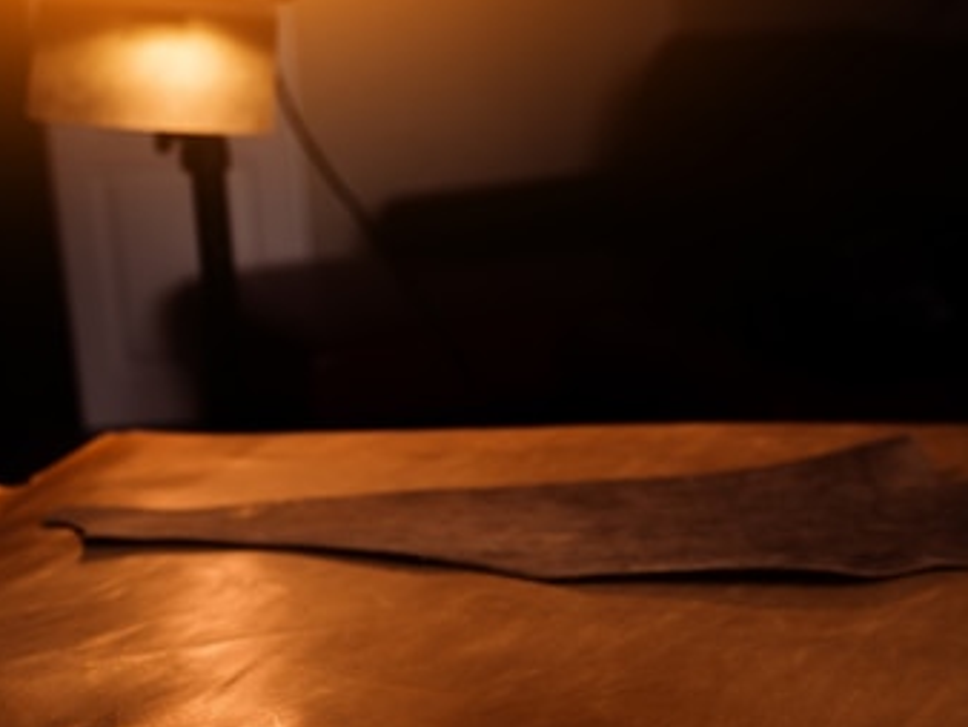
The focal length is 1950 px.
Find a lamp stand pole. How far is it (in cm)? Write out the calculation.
Location: (216, 284)
Edge pixels: (204, 133), (227, 427)
Size in pixels = √((227 − 204)² + (427 − 133)²) = 295 px
Physical size ≈ 21.0 cm
Depth = focal length × physical size ÷ size in pixels = 1950 × 21.0 ÷ 295 = 138.8 cm
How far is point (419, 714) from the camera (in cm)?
96.1
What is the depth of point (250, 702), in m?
0.986
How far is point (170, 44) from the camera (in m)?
1.303
